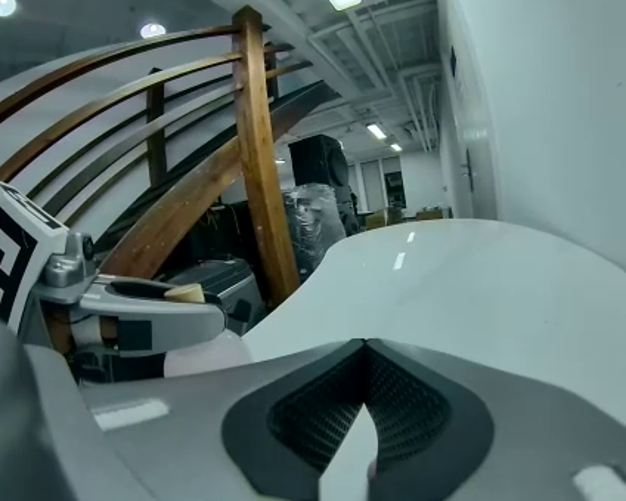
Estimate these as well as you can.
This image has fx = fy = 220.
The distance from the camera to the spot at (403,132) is 2.99 m.
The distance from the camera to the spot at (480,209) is 1.16 m.
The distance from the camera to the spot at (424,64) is 1.63 m.
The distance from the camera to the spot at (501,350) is 0.14 m.
